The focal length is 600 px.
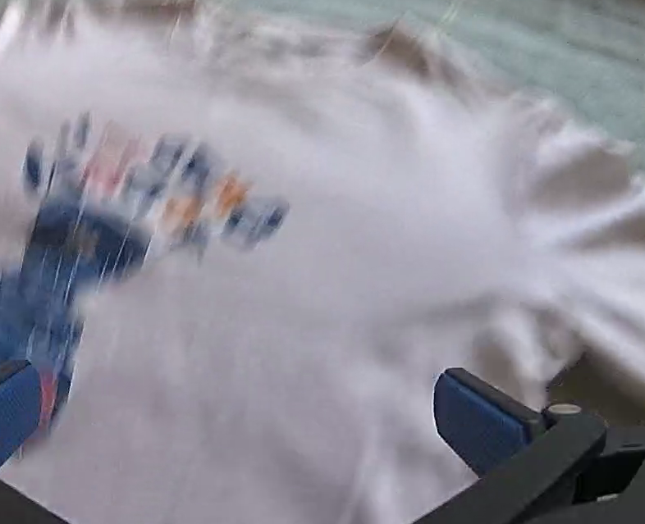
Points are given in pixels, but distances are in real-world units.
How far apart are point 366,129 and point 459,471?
0.592 feet

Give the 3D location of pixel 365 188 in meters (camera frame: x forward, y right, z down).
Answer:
(0.288, 0.021, -0.035)

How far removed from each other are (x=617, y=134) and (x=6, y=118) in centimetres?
36.8

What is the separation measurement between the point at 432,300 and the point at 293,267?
0.060 metres

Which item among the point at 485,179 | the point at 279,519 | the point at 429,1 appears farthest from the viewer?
the point at 429,1

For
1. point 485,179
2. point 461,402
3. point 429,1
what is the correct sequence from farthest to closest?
point 429,1 → point 485,179 → point 461,402

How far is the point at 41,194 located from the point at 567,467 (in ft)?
0.917

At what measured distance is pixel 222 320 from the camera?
0.244m

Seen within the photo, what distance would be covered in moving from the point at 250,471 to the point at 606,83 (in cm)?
32.8

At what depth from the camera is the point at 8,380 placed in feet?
0.352

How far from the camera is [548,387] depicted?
22.5cm

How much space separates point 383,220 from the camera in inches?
10.85

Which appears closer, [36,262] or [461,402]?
[461,402]

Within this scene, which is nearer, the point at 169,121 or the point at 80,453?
the point at 80,453

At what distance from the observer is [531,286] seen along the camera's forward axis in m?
0.250

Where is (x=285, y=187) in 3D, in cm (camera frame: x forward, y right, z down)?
(28.7, -1.7, -3.5)

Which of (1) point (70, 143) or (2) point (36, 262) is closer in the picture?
(2) point (36, 262)

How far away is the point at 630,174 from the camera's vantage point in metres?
0.298

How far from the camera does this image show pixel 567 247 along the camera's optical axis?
27.0cm

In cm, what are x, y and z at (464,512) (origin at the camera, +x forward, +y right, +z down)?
(6.8, 1.8, 3.0)

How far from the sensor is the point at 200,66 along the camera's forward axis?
352 millimetres

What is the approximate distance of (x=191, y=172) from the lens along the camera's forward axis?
29.3cm

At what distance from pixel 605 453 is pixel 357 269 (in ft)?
0.588
